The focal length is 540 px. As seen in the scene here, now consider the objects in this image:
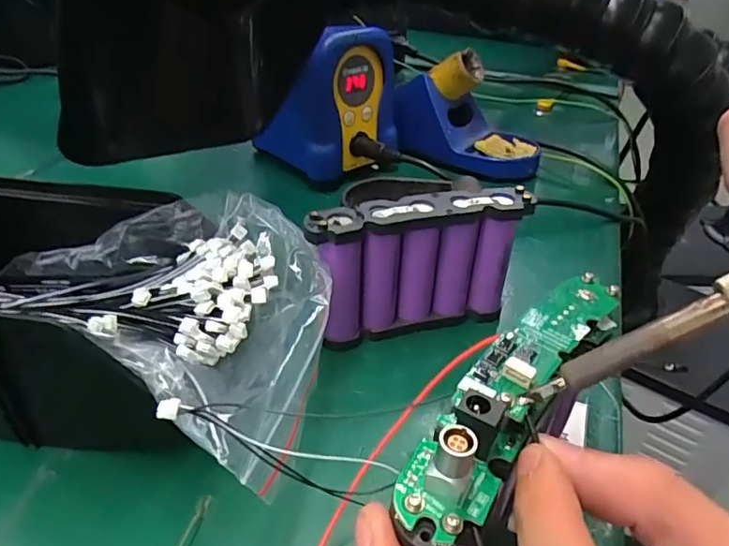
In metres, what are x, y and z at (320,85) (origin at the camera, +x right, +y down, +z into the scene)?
(-0.033, -0.142, 0.410)

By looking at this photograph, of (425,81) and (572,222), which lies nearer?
(572,222)

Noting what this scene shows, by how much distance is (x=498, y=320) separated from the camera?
0.320 m

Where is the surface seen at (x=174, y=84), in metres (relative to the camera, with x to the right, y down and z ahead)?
(-0.105, -0.104, 0.301)

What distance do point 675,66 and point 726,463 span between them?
0.506 metres

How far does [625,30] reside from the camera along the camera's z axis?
19.63 inches

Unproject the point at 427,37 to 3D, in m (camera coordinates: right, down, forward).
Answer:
(0.088, -0.327, 0.755)

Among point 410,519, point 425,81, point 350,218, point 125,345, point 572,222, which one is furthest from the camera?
point 425,81

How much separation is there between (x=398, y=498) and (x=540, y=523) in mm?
33

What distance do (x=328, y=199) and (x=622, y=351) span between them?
0.323 meters

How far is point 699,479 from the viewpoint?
711mm

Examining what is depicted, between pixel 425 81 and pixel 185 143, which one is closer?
pixel 185 143

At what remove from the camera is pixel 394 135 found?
47.7 centimetres

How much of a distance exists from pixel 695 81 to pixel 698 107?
1.23 inches

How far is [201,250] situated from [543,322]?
15.4 centimetres

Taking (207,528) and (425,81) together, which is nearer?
(207,528)

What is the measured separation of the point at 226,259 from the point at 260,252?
0.098 ft

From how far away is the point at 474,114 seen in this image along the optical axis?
52.8 centimetres

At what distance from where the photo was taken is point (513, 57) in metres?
0.767

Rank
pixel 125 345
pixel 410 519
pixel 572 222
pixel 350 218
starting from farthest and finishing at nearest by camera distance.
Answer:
pixel 572 222 → pixel 350 218 → pixel 125 345 → pixel 410 519

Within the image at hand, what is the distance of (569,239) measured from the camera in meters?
0.408

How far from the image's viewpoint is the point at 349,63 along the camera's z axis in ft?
1.375

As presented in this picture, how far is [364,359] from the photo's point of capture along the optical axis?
0.937 ft
